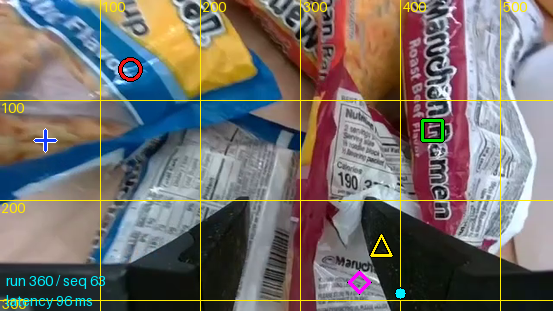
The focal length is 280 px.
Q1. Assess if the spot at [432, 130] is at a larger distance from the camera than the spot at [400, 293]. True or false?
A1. true

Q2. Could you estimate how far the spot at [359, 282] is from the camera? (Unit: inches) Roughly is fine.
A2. 4in

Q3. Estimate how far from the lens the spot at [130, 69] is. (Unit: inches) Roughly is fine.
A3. 4in

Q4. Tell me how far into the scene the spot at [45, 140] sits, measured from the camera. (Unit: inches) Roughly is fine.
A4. 4in

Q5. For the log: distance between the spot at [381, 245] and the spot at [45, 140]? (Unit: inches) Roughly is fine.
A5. 5in

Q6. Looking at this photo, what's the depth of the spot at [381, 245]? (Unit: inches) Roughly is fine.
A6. 3in

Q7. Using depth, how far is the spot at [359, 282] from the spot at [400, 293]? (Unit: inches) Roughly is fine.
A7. 1in

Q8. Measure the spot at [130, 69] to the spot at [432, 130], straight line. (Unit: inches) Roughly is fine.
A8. 5in

